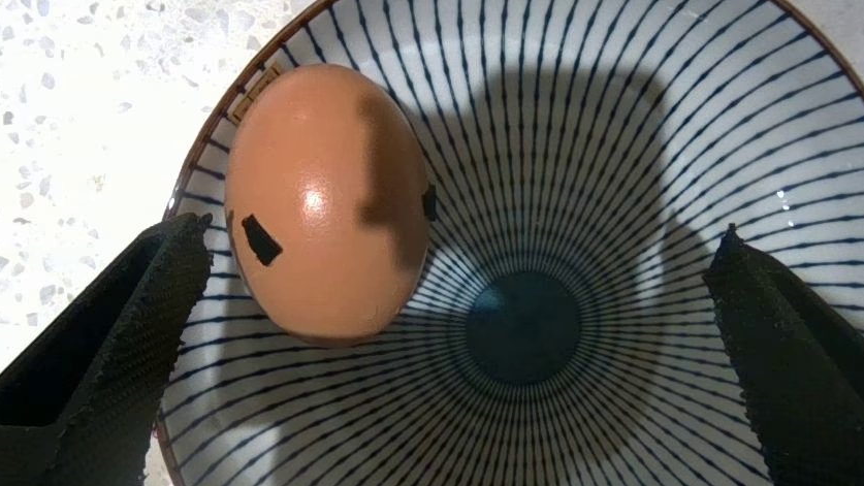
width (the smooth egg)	40 millimeters
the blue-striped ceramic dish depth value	156 millimeters
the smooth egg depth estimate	121 millimeters
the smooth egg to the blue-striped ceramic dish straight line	86 millimeters
